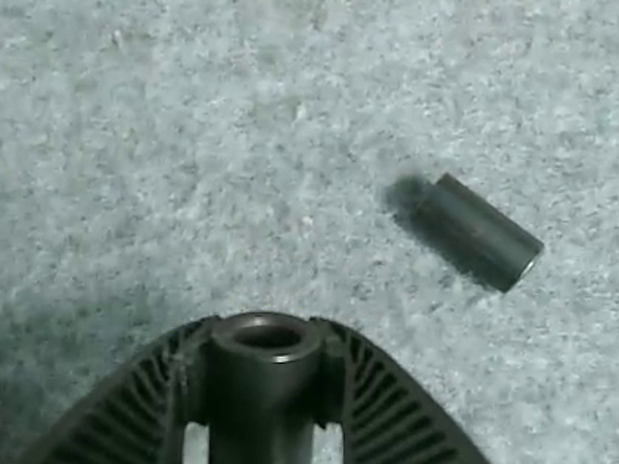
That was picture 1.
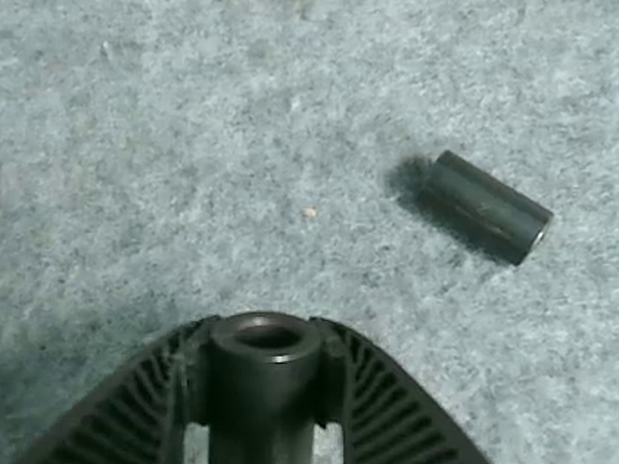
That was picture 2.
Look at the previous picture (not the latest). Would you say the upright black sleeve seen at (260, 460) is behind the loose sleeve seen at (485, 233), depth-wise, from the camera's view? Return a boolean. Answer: false
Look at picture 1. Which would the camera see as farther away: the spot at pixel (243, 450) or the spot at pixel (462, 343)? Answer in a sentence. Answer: As for the spot at pixel (243, 450) and the spot at pixel (462, 343), the farther away is the spot at pixel (462, 343).
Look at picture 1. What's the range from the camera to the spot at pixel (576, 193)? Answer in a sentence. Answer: Seen from the camera, the spot at pixel (576, 193) lies at a depth of 7.9 inches.
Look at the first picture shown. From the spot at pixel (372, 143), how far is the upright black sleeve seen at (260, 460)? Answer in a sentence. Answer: The distance separating the spot at pixel (372, 143) and the upright black sleeve seen at (260, 460) is roughly 4.4 inches.
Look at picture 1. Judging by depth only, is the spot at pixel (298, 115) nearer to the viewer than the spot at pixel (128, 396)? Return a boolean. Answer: false
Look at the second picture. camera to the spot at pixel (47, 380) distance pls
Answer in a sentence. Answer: The estimated depth of the spot at pixel (47, 380) from the camera is 6.8 inches.
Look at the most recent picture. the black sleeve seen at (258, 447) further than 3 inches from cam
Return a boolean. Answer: true
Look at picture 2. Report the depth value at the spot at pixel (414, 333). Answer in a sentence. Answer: From where the picture was taken, the spot at pixel (414, 333) is about 6.9 inches away.
